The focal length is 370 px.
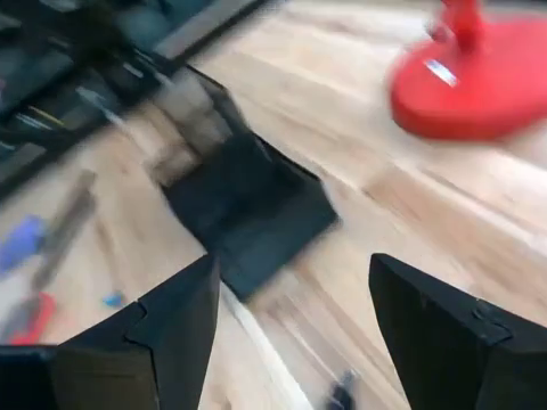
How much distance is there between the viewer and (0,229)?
21.42 inches

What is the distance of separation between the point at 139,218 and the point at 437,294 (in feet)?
1.288

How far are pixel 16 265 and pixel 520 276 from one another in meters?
0.535

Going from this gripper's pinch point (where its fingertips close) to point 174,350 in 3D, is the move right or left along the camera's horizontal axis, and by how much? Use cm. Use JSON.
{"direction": "left", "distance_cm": 2.6}

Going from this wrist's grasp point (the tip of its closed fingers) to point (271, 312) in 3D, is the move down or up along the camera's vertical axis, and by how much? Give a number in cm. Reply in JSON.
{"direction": "down", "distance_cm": 6.2}

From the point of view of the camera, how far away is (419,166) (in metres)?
0.310

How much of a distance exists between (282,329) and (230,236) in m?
0.109

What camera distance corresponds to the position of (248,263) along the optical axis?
1.021ft

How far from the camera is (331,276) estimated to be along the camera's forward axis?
276 mm

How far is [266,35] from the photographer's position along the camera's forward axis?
1.987 ft

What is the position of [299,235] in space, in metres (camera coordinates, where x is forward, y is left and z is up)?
(0.312, -0.021, -0.025)

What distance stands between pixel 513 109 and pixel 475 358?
0.280 meters

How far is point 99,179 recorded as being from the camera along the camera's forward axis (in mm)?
519

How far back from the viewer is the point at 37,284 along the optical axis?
0.418 meters

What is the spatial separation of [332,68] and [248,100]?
0.115 m

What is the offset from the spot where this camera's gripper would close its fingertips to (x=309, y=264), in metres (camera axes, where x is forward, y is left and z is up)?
(0.180, -0.020, -0.028)

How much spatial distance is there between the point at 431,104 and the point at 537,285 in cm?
16.4

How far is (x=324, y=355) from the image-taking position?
24.0 cm

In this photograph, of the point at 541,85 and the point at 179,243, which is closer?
the point at 541,85

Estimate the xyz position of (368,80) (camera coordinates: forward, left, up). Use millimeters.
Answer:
(416, -106, 140)

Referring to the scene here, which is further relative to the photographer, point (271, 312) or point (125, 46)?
point (125, 46)

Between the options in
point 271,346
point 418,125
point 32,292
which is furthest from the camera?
point 32,292

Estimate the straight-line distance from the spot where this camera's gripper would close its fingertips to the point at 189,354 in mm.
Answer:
44

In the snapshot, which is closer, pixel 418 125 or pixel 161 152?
pixel 418 125

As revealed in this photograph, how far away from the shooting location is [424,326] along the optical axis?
7.7cm

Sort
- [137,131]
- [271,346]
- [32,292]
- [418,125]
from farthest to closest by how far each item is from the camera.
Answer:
1. [137,131]
2. [32,292]
3. [418,125]
4. [271,346]

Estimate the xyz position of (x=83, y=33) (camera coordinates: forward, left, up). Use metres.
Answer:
(0.567, 0.299, 0.270)
